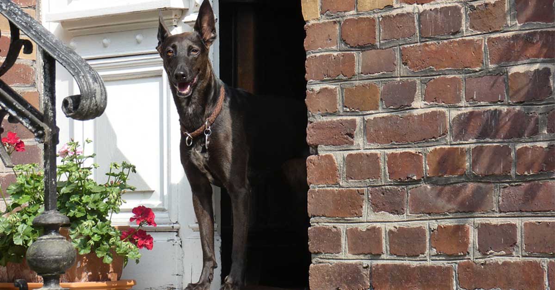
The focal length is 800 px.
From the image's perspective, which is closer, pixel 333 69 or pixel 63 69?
pixel 333 69

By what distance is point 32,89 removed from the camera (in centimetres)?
419

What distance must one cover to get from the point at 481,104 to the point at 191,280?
6.03 ft

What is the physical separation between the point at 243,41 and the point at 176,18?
46.7 inches

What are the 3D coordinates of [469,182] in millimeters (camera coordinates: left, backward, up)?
(-667, -2801, -131)

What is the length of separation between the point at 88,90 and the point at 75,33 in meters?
2.36

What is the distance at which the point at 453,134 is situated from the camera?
9.30ft

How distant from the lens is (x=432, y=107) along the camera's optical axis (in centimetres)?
288

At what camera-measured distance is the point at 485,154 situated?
278 cm

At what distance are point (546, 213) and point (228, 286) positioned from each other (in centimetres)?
160

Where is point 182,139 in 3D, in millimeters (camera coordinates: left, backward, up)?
(446, -3777, 27)

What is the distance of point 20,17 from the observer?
2.25 metres

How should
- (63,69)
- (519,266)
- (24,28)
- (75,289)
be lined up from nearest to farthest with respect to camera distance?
(24,28)
(519,266)
(75,289)
(63,69)

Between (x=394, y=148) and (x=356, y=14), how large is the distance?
535 millimetres

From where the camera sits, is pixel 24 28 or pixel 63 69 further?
pixel 63 69

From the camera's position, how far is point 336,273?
120 inches

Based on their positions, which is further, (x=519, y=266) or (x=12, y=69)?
(x=12, y=69)

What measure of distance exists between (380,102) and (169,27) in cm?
155

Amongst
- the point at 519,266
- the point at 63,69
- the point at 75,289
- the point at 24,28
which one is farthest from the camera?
the point at 63,69

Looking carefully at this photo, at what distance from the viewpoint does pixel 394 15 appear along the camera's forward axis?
2.98m

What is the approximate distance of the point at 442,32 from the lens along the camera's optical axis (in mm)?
2873

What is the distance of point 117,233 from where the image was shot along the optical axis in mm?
3654

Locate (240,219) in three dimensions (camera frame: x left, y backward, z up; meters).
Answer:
(0.18, -3.80, -0.35)
